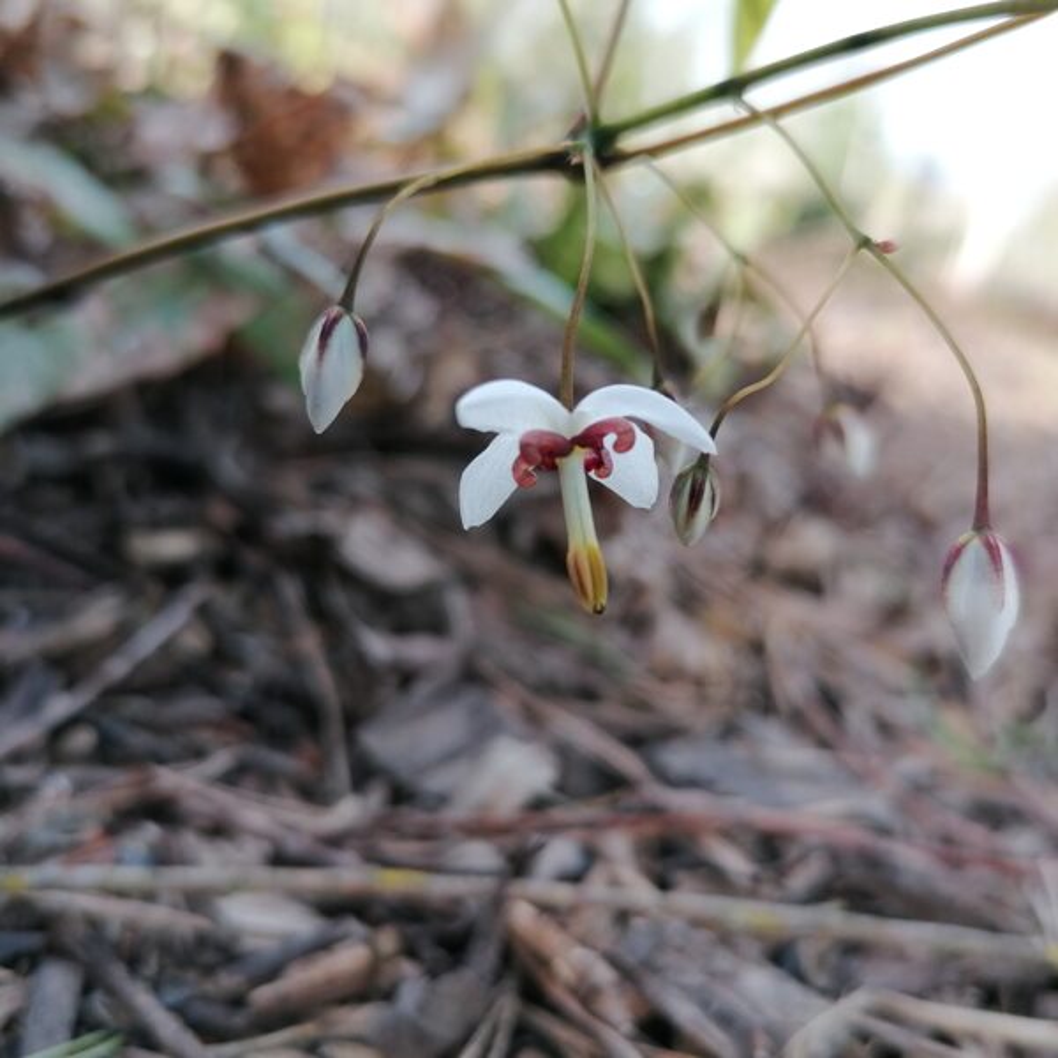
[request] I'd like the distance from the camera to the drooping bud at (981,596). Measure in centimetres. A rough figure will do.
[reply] about 9cm
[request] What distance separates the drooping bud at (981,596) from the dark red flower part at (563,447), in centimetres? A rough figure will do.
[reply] about 2cm
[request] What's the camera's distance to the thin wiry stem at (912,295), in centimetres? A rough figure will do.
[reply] about 9cm
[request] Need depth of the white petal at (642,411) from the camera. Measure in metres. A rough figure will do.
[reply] about 0.09m
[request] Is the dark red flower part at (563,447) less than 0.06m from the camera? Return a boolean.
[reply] false
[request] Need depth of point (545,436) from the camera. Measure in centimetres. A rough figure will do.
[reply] about 9cm
